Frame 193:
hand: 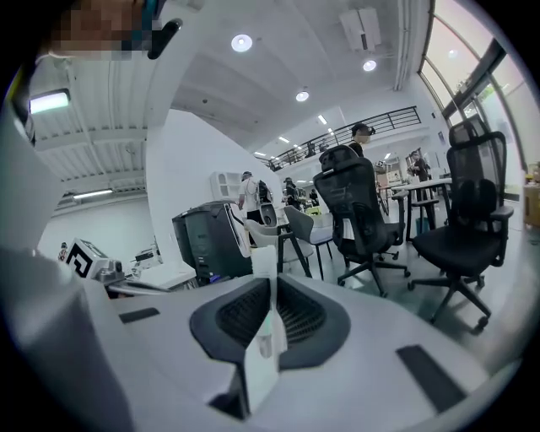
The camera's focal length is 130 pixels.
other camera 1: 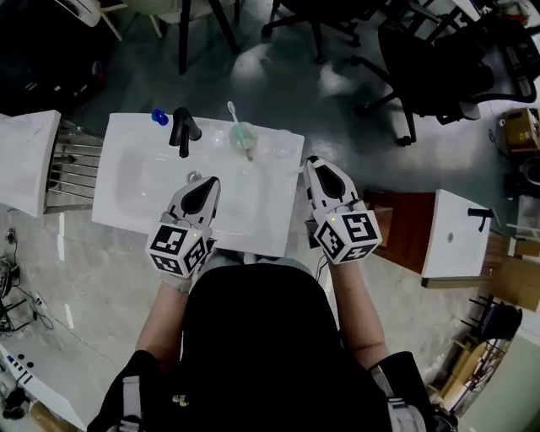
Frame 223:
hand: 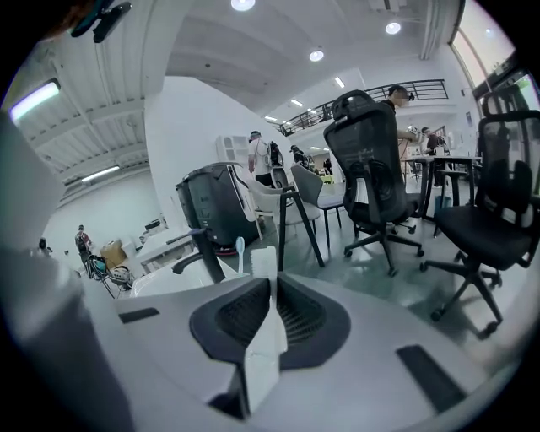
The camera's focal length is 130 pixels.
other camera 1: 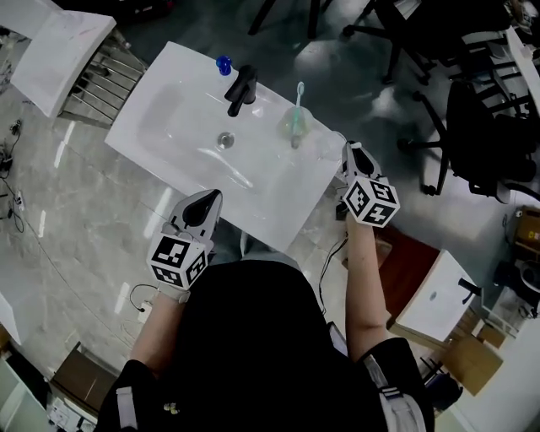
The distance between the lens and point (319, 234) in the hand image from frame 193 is 1.30 m.
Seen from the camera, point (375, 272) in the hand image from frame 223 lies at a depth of 0.71 m.
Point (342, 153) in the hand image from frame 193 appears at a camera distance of 0.72 m.
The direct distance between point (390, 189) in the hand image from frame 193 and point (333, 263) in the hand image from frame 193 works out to 3.27 m.
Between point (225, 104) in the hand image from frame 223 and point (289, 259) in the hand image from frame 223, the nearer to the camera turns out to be point (289, 259) in the hand image from frame 223.
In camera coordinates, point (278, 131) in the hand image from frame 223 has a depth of 3.73 m.
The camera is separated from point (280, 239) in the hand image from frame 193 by 0.89 m.
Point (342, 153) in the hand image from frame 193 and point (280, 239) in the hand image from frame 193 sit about 0.72 m from each other.
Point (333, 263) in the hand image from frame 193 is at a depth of 1.41 m.
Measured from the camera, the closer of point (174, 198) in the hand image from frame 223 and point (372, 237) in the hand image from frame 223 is point (372, 237) in the hand image from frame 223.
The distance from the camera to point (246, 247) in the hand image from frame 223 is 1.50 m.
